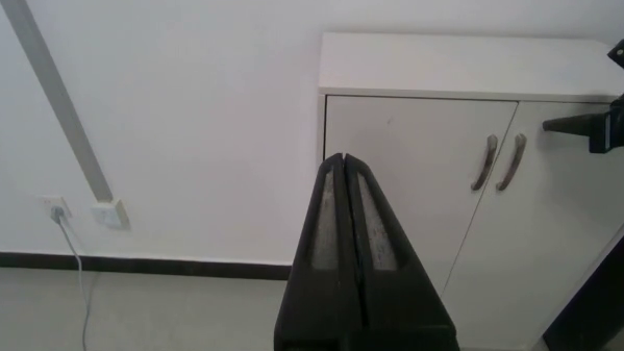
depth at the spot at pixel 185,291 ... 94.2 centimetres
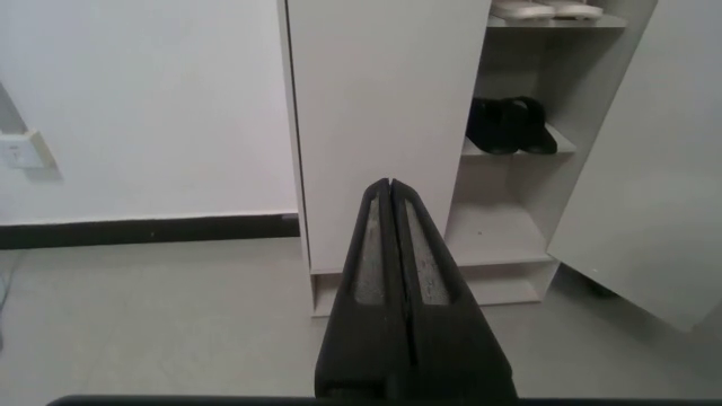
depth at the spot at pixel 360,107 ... 44.1 centimetres
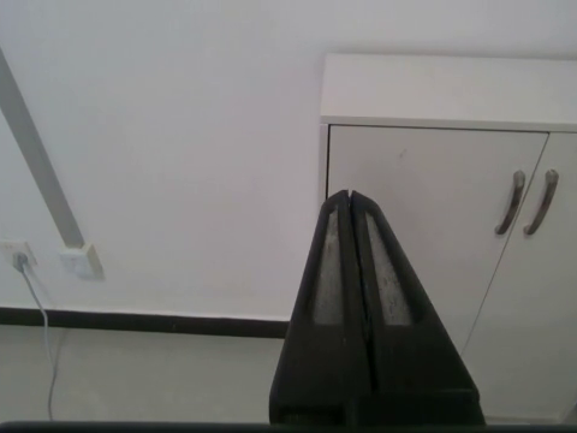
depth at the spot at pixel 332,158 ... 40.2 centimetres
